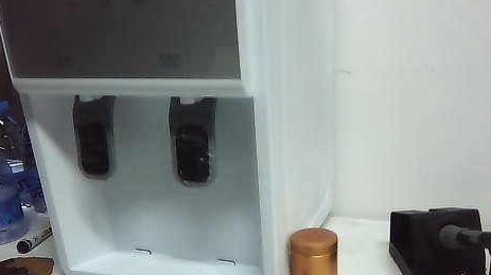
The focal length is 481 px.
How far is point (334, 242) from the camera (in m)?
0.452
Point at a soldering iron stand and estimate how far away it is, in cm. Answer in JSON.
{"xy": [452, 274], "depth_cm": 47.8}
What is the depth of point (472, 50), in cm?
54.7
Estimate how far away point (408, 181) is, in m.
0.624
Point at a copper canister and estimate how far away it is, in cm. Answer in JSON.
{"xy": [312, 266], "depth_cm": 45.2}
